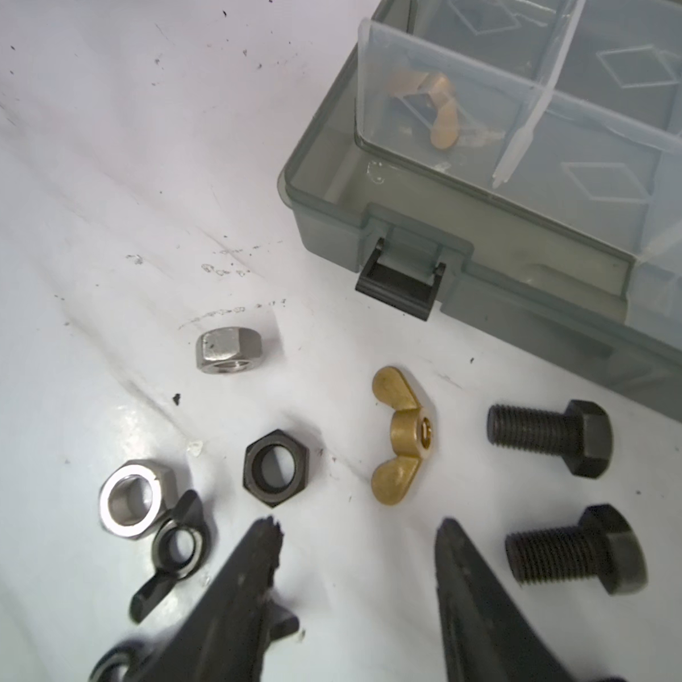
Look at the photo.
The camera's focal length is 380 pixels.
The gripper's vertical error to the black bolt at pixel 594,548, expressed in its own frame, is 3.7 cm down.
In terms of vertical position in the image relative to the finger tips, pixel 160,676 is further down.
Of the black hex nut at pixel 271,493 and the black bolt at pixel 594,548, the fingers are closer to the black hex nut.
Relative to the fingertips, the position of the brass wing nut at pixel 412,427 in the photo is higher.
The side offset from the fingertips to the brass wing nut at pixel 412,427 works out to 2.5 cm right.
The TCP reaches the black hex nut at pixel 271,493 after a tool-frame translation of 2.7 cm left, 2.9 cm down and 3.8 cm forward.
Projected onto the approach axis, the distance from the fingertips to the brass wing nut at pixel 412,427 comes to 4.9 cm.
